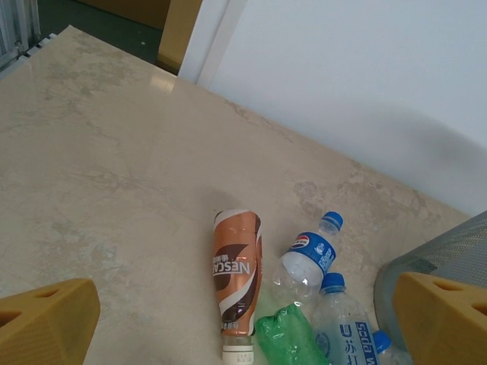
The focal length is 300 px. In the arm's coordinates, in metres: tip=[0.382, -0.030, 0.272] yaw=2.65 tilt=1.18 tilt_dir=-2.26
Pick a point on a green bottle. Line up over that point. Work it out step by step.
Green bottle: at (284, 332)
Going straight down, the gripper lands: below the image
Error right in the image ≈ 0.145 m
Error up in the image ≈ 0.038 m
Image right, in the arm's axes = (cos(yaw), sin(yaw)) = (cos(2.65), sin(2.65)) = (-0.882, 0.472)
Image up, in the arm's axes = (-sin(yaw), cos(yaw)) = (-0.472, -0.882)
Move = error right * image right + error up * image up = 0.145 * (-0.882, 0.472) + 0.038 * (-0.472, -0.882) = (-0.146, 0.035) m
Goal = tip + move = (0.382, -0.030) + (-0.146, 0.035) = (0.236, 0.005) m
Distance to move = sqrt((-0.146)^2 + 0.035^2) = 0.150 m
Lined up before moving (within 0.02 m)? 0.150 >= 0.02, so no
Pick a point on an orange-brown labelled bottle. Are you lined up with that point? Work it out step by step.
Orange-brown labelled bottle: at (237, 258)
Going straight down, the gripper lands: below the image
Error right in the image ≈ 0.087 m
Error up in the image ≈ 0.107 m
Image right, in the arm's axes = (cos(yaw), sin(yaw)) = (cos(2.65), sin(2.65)) = (-0.882, 0.472)
Image up, in the arm's axes = (-sin(yaw), cos(yaw)) = (-0.472, -0.882)
Move = error right * image right + error up * image up = 0.087 * (-0.882, 0.472) + 0.107 * (-0.472, -0.882) = (-0.127, -0.053) m
Goal = tip + move = (0.382, -0.030) + (-0.127, -0.053) = (0.255, -0.083) m
Distance to move = sqrt((-0.127)^2 + (-0.053)^2) = 0.138 m
Lined up (within 0.02 m)? 0.138 >= 0.02, so no
